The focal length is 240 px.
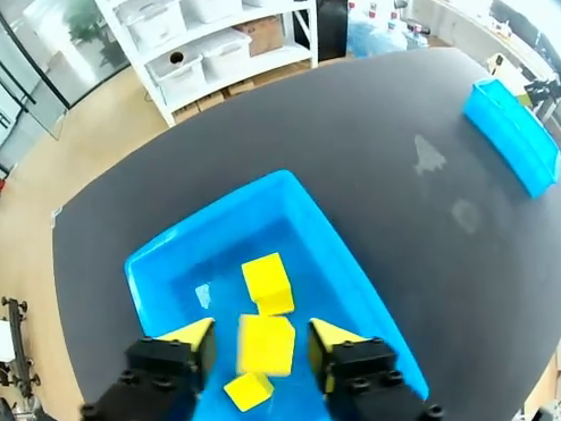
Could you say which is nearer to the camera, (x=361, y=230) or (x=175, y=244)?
(x=175, y=244)

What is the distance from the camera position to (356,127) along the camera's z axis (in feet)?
1.036

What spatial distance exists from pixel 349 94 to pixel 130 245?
39.5cm

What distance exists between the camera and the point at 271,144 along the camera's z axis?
12.17 inches

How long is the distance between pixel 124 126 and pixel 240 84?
36.75 inches

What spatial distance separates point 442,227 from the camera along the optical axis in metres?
0.243

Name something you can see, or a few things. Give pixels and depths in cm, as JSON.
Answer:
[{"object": "yellow cube", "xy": [264, 345], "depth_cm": 11.1}]

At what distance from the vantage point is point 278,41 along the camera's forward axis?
137.7 centimetres

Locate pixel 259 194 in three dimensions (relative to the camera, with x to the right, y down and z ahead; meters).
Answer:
(-0.018, -0.014, 0.205)

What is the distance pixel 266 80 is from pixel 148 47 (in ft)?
2.727

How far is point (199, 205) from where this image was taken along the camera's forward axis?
0.276 metres

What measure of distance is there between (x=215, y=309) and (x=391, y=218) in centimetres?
21.5

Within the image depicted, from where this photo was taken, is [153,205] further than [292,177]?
Yes

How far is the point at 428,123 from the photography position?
320 millimetres

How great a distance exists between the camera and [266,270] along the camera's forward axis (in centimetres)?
16.8

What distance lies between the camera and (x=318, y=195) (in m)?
0.271

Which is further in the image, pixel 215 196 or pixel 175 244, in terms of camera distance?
pixel 215 196

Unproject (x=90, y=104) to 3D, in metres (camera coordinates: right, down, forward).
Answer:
(-1.980, -1.206, 1.769)
